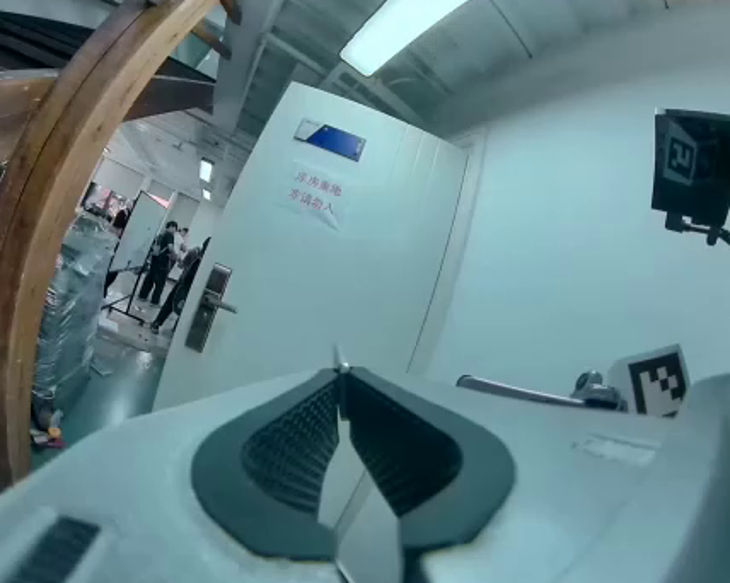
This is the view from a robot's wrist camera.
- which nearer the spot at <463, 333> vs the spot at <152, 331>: the spot at <463, 333>
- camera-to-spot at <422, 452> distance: 74 millimeters
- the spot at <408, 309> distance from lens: 1007 millimeters
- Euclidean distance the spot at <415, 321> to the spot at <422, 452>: 960 millimeters
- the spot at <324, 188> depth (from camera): 914 millimeters
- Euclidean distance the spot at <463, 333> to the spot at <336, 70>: 1366 millimeters
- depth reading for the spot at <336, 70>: 1024 millimeters
